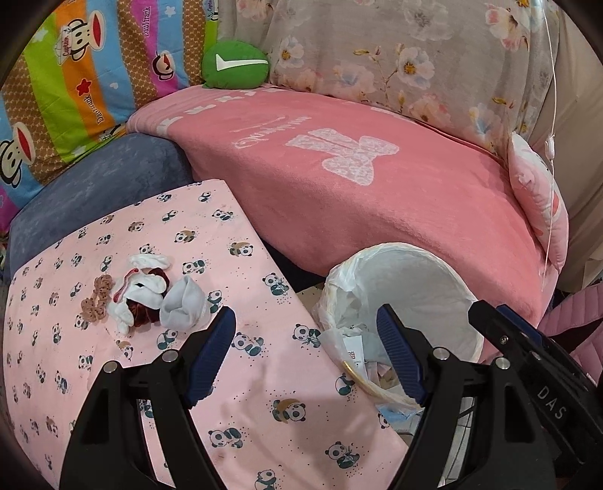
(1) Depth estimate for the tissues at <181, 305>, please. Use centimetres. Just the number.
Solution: 21
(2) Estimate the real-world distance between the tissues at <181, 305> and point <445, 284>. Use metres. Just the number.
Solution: 0.38
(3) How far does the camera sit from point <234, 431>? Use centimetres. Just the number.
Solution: 17
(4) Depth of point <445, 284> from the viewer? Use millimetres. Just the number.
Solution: 333
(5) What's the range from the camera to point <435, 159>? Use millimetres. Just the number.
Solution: 537
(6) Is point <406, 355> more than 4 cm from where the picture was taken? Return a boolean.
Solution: True
